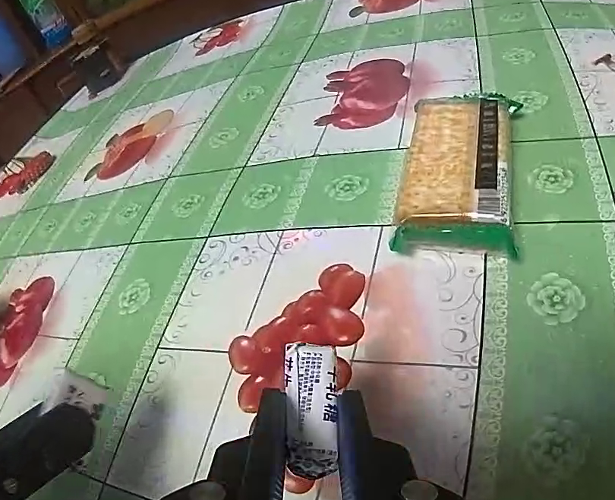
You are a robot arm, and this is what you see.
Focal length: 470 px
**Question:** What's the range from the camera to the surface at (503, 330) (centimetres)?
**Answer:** 15.4cm

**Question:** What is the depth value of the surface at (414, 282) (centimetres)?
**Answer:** 18.1cm

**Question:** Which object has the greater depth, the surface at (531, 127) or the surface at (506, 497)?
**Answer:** the surface at (531, 127)

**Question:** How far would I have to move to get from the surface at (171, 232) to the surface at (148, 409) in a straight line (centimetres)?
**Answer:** 11.1cm

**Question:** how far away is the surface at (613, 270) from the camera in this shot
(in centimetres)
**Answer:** 15.1cm

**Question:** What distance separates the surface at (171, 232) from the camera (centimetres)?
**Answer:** 26.1cm

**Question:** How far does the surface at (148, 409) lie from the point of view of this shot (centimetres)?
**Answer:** 18.3cm

